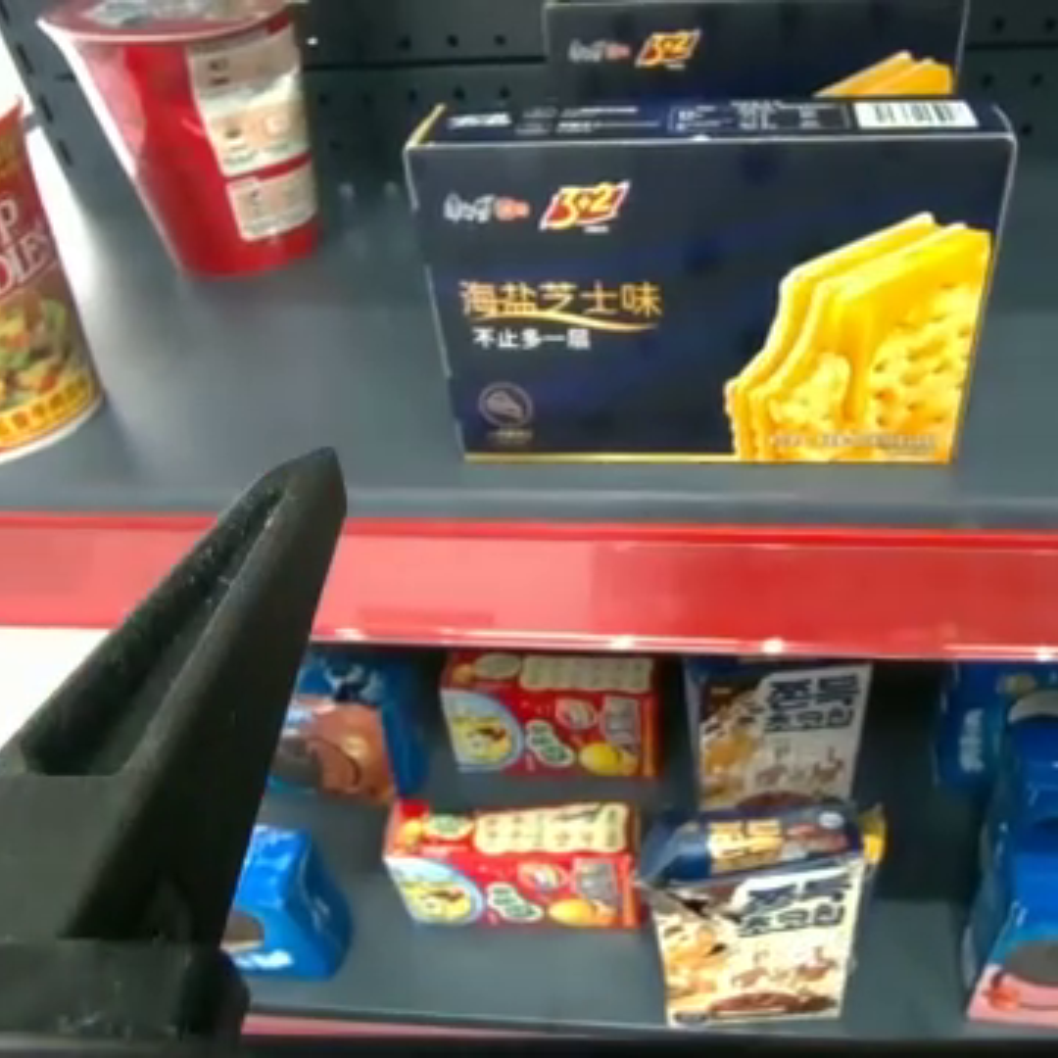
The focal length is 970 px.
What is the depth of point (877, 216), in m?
0.261
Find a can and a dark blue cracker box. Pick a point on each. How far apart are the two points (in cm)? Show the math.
Can: pixel (186, 63), depth ≈ 37.7 cm
Dark blue cracker box: pixel (636, 48), depth ≈ 37.7 cm
Offset in the image plane ≈ 17.7 cm
Depth offset = 37.7 − 37.7 = 0.0 cm
Straight-line distance = √(offset in the image plane² + depth offset²) = √(17.7² + 0.0²) = 17.7 cm
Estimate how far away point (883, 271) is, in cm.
27.2
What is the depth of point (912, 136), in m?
0.248
